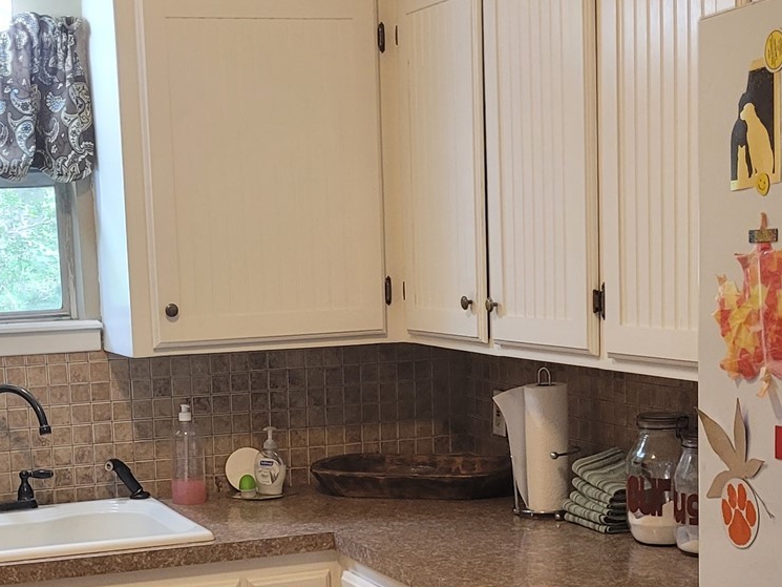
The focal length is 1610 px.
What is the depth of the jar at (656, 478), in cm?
331.7
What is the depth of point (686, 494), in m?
3.113
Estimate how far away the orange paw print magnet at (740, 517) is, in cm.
177.3
